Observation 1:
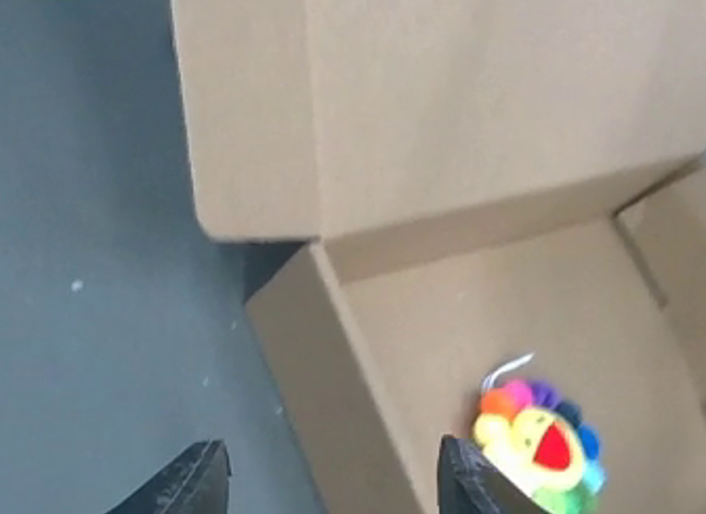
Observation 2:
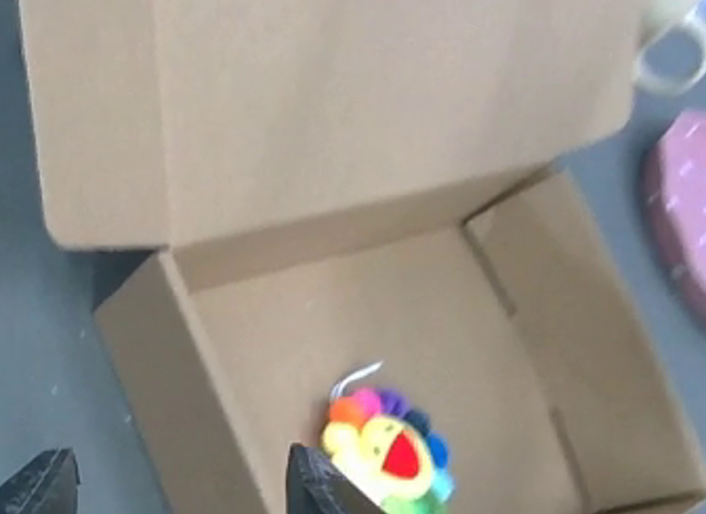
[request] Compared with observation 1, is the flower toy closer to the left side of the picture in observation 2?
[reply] Yes.
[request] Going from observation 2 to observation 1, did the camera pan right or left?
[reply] Left.
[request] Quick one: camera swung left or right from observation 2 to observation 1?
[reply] Left.
